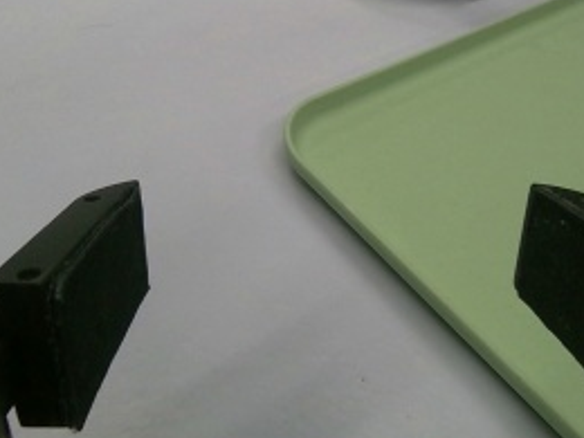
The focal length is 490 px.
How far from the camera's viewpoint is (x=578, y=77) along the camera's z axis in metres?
0.301

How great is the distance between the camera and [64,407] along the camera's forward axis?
0.070 m

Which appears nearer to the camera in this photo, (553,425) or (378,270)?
(553,425)

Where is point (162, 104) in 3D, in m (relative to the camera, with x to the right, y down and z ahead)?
(-0.067, -0.059, 0.249)

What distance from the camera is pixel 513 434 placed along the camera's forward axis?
16.6 cm

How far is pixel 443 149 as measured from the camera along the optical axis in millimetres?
245

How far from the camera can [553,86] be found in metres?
0.292

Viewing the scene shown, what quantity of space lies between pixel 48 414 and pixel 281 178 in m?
0.167

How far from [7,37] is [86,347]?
0.267 m

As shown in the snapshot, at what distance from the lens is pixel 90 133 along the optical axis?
0.230 metres

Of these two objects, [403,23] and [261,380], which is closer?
[261,380]

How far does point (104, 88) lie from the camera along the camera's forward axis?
252mm

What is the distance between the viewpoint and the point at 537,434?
16.7 cm

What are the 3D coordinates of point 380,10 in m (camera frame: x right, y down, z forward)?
(0.062, -0.146, 0.336)

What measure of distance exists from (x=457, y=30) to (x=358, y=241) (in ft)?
0.665

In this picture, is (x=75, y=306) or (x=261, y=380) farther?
(x=261, y=380)

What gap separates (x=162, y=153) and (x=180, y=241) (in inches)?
2.03

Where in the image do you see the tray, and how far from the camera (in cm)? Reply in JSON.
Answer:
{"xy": [528, 135], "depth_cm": 25.9}
